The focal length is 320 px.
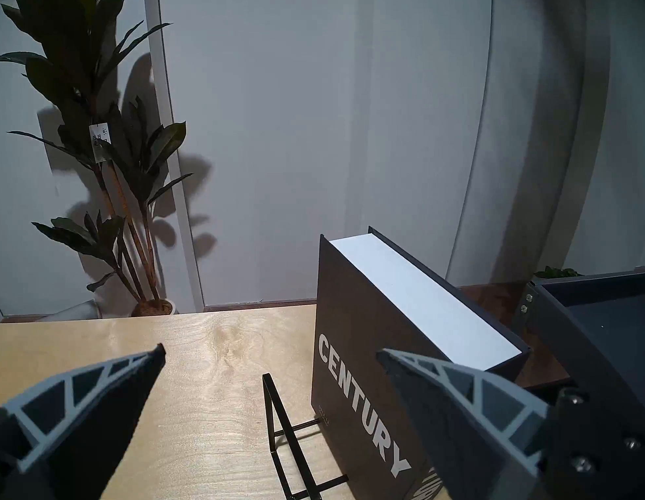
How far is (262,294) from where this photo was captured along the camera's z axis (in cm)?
178.9

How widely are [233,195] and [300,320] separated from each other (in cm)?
109.2

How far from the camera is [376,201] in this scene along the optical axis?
56.64 inches

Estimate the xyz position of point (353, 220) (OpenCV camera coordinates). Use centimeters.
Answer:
(15.3, -14.3, 155.5)

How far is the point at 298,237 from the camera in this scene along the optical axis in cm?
166.1

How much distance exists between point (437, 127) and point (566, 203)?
1048 mm

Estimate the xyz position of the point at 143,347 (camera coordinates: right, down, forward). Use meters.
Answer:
(-0.285, 0.156, 0.465)

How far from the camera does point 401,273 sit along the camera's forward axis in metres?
0.215

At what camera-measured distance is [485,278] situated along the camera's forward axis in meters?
2.023

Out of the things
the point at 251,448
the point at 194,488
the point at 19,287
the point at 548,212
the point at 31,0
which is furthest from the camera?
the point at 548,212

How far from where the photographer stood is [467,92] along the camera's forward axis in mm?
1289

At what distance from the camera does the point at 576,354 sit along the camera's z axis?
0.359 meters

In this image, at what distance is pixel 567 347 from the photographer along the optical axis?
0.375m

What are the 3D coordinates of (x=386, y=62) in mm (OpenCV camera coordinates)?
(250, -703, 1185)

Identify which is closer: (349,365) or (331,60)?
(349,365)

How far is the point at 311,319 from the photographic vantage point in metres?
0.548

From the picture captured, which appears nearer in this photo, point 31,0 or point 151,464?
point 151,464

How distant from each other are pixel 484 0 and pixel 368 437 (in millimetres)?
1551

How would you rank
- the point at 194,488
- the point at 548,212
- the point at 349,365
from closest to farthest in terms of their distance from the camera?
the point at 349,365, the point at 194,488, the point at 548,212

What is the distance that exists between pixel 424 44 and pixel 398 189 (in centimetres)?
57.2

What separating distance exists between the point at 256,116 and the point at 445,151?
824 mm

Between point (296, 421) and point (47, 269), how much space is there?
1.792m

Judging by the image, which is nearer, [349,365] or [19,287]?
[349,365]
